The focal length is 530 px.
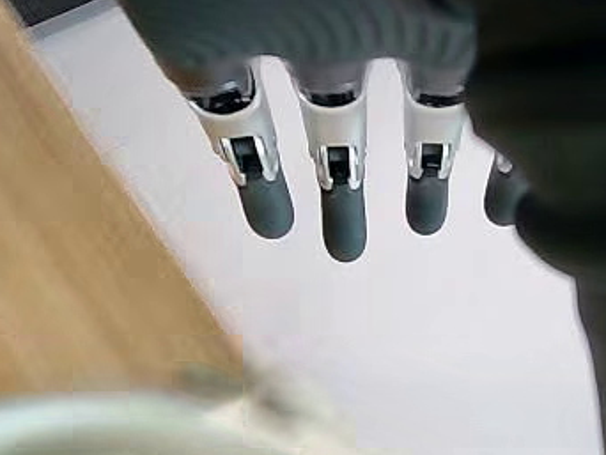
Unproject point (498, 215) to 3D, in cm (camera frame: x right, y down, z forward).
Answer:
(5.6, -0.4, 14.9)

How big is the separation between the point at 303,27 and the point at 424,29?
15mm

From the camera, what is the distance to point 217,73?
9.4 cm

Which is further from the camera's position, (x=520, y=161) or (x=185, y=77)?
(x=185, y=77)

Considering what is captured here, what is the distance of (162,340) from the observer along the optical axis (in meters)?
0.149

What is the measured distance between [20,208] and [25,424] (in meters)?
0.080

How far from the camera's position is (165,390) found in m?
0.143

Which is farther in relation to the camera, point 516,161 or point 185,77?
point 185,77

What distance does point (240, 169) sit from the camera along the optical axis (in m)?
0.130

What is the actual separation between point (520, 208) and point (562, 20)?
20 mm

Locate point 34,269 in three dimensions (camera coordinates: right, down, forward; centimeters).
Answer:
(-7.0, 1.2, 15.2)

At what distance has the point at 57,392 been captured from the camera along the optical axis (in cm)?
13.9

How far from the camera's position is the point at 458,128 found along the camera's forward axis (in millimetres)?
120

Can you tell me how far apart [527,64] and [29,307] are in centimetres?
13.7

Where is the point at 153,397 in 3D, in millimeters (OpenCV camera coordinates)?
(-39, 45, 142)

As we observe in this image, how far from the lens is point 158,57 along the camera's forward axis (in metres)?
0.085

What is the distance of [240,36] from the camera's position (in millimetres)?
77

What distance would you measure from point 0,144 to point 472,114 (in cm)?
14.6

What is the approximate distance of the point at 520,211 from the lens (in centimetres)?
6.2

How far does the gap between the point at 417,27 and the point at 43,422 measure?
0.088m
